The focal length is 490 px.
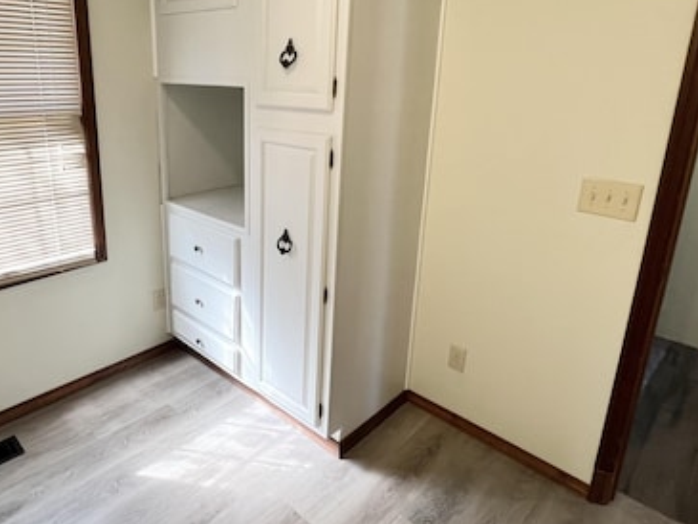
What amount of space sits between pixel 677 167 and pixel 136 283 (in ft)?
7.24

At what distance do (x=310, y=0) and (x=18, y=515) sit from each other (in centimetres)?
204

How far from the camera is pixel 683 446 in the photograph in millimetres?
2411

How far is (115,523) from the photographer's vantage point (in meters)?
1.71

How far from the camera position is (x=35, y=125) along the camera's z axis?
1771mm

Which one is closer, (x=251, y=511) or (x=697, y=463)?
(x=251, y=511)

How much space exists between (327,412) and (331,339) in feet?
1.03

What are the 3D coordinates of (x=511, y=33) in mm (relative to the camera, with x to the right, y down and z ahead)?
(552, -816, 1771)

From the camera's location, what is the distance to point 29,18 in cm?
164

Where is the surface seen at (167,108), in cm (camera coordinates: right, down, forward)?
(-90, -76, 220)

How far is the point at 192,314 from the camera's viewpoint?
96.1 inches

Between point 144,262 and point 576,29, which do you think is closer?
point 576,29

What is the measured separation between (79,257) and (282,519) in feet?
4.51

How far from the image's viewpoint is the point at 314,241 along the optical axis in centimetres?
178

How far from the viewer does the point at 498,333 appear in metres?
2.13

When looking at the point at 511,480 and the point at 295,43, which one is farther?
the point at 511,480

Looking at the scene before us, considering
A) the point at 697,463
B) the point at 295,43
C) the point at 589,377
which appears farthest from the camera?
the point at 697,463

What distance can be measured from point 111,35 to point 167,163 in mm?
641

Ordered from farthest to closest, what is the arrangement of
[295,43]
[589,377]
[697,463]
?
[697,463] → [589,377] → [295,43]

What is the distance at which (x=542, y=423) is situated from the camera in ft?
6.98

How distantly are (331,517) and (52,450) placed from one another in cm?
115

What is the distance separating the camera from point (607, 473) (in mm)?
2028

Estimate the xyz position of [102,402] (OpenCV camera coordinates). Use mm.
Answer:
(-1177, 655, 2227)
